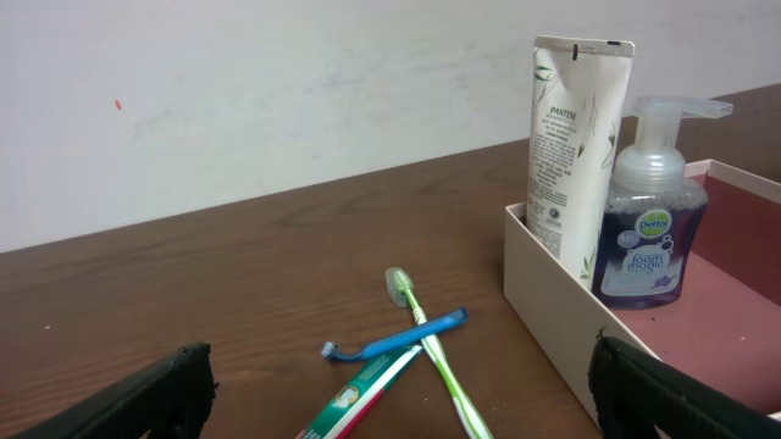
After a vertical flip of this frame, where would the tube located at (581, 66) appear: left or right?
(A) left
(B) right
B
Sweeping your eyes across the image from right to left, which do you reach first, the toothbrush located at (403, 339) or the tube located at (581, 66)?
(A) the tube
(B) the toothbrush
A
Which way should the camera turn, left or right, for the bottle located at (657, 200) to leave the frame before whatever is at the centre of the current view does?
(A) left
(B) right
A
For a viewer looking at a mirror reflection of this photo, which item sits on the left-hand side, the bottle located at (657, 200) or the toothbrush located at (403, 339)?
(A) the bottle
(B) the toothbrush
A
